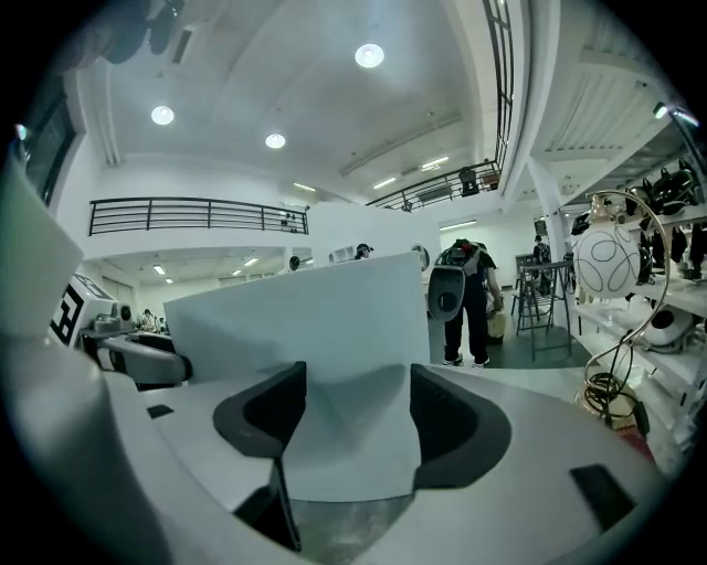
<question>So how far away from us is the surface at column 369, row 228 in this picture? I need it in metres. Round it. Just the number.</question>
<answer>4.11</answer>
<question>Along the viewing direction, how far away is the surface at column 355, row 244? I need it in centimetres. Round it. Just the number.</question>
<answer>441</answer>
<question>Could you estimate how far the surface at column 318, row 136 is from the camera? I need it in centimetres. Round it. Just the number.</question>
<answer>442</answer>
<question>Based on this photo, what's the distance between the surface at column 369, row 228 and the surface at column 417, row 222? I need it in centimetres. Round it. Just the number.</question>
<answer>119</answer>
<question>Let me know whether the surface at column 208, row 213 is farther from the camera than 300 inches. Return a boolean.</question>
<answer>false</answer>
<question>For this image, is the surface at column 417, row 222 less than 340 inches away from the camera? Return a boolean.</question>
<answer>true</answer>
